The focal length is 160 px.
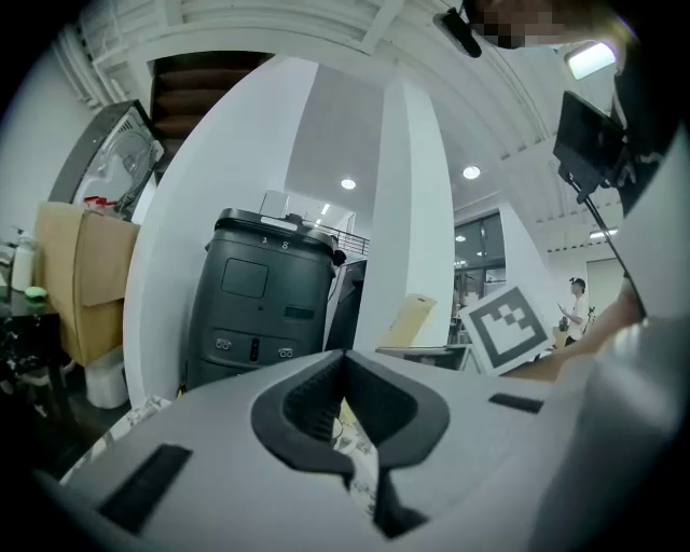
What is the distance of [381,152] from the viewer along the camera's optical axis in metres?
0.695

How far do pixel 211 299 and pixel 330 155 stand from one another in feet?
15.929

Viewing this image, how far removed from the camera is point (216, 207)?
0.692 meters

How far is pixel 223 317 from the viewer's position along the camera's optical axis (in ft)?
1.568

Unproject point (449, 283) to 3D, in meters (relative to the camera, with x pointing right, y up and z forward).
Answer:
(0.324, -0.031, 0.455)

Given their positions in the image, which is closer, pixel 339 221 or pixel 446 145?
pixel 446 145

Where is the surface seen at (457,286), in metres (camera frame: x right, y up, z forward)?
(3.955, -0.463, 5.033)

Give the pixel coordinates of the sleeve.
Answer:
[409,320]

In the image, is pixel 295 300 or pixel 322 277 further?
pixel 322 277

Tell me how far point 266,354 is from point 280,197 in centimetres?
176.5

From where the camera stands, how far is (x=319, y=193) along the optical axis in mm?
5534

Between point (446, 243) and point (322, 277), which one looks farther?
point (322, 277)

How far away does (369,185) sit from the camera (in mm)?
4911

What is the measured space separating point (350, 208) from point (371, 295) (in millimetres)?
6204

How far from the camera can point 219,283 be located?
0.486 metres

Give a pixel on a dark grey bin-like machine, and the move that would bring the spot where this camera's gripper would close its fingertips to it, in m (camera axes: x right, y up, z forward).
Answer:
(264,303), offset (-0.292, -0.055, 0.428)

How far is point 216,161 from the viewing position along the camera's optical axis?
53.6 cm

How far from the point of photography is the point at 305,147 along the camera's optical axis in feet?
12.120

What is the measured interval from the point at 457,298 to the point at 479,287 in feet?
2.728
